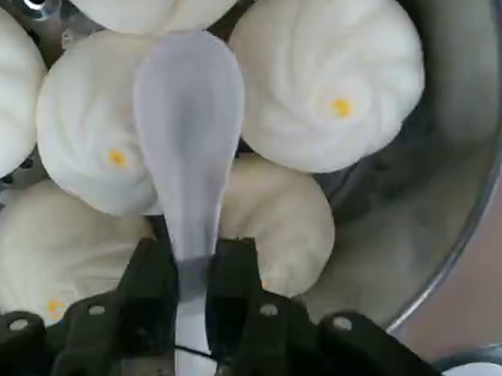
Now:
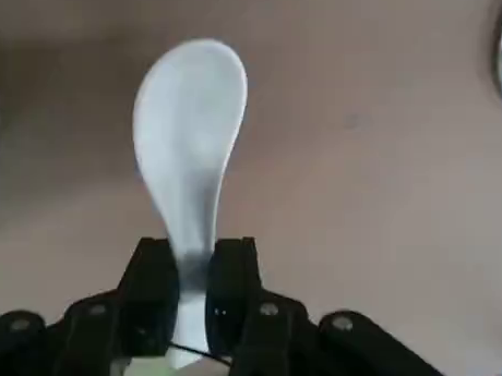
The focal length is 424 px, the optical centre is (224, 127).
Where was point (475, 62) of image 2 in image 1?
out of view
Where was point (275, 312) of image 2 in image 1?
on the gripper
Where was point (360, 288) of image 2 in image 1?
out of view
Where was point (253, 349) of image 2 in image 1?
on the gripper
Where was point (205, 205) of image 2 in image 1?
moved
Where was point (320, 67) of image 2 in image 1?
out of view
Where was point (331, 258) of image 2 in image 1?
out of view
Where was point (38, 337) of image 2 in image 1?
on the gripper
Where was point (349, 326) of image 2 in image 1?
on the gripper
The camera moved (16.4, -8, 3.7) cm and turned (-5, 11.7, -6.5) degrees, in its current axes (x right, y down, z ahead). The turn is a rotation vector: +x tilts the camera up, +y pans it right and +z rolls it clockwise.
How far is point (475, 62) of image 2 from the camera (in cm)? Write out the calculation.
Same point in image 1: out of view, so can't triangulate
Estimated depth: about 36.2 cm
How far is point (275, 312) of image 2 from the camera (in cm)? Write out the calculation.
Same point in image 1: it moves with the camera, so can't triangulate
Estimated depth: about 10.0 cm
